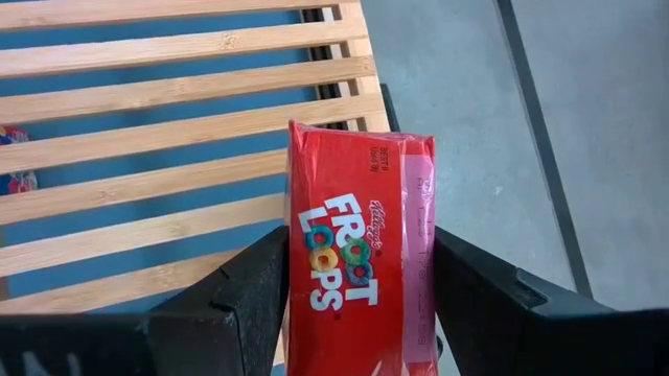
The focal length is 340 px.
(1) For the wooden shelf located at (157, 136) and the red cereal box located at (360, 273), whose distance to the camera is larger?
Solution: The wooden shelf
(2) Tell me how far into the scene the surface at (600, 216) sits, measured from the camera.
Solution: About 156 cm
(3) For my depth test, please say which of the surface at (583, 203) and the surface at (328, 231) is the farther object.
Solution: The surface at (583, 203)
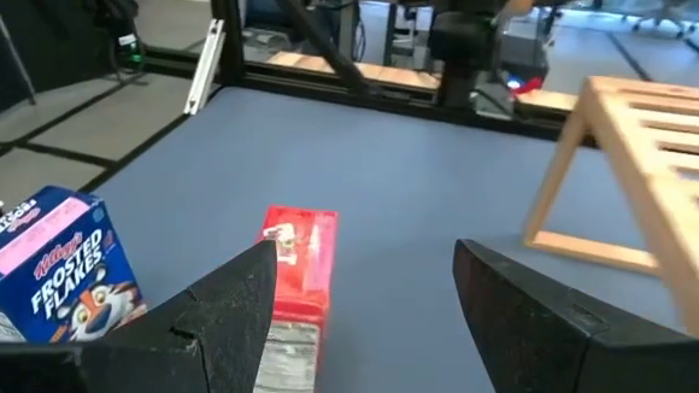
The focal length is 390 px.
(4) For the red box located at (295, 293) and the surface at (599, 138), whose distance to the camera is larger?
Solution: The surface at (599, 138)
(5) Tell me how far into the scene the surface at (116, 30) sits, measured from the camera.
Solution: About 67 cm
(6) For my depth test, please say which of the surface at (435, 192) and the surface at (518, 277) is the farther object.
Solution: The surface at (435, 192)
